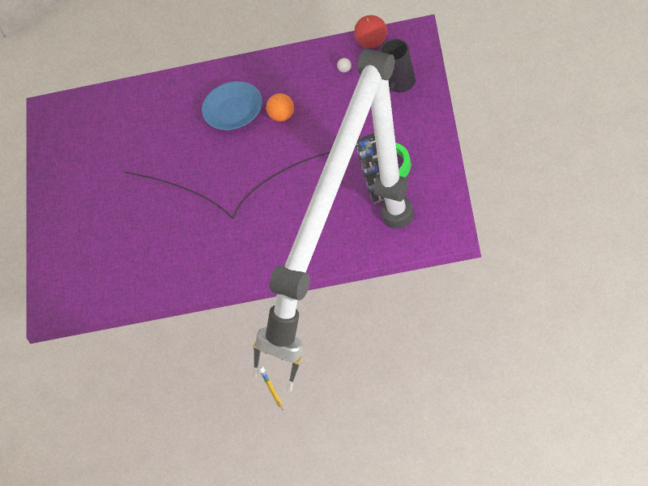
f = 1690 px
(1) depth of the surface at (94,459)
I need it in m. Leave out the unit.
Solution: 4.33
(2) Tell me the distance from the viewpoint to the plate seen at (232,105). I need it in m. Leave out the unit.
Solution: 3.92
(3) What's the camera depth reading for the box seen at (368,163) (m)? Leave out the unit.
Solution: 3.57
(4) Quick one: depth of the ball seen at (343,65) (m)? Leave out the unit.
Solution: 3.89
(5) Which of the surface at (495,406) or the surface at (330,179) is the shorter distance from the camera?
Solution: surface at (330,179)
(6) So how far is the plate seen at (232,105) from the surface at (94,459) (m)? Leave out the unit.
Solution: 1.04
